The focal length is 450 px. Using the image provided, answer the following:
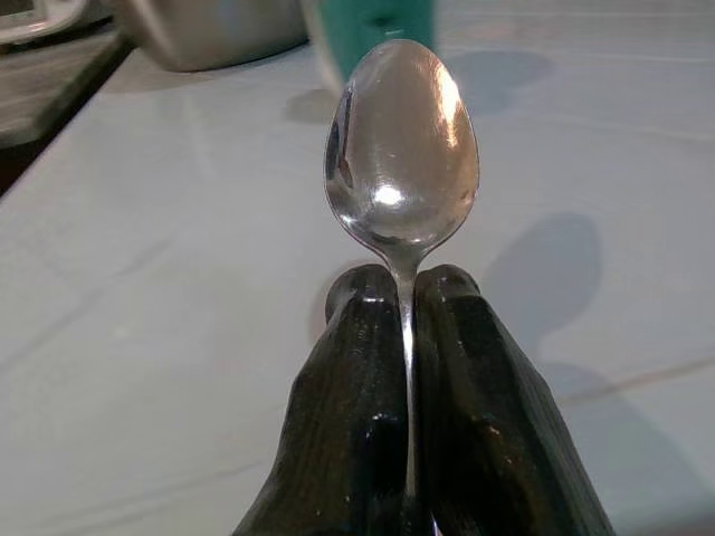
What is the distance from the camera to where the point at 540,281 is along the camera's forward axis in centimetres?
14.2

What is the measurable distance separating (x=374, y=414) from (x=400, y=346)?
15 millimetres

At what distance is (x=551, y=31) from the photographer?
33.2 cm

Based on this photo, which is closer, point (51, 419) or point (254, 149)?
point (51, 419)

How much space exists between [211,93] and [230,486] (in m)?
0.334

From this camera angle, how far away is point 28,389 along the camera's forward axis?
14.6 centimetres

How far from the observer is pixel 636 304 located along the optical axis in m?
0.130

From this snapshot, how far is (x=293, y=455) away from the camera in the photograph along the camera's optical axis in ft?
0.192

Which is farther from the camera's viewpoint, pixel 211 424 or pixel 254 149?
pixel 254 149

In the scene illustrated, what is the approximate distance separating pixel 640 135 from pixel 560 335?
4.90 inches

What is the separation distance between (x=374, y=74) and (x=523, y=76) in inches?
7.73

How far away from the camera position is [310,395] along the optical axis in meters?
0.065

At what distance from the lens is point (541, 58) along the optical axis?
0.292 m

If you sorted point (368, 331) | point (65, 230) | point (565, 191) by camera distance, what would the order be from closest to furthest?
point (368, 331) → point (565, 191) → point (65, 230)

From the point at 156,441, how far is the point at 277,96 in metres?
0.265

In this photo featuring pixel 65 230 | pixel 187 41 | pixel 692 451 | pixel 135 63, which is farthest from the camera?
pixel 135 63

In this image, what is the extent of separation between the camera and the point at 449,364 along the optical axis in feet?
0.221

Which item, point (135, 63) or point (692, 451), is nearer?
point (692, 451)

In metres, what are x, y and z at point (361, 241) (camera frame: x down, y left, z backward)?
(-0.005, -0.001, -0.112)

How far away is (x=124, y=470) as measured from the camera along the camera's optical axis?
117mm

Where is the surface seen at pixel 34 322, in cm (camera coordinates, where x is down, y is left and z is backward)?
(2.3, 12.2, -17.3)

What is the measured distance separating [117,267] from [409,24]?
181 millimetres

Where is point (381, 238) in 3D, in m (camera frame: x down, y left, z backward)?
(-0.006, -0.006, -0.110)
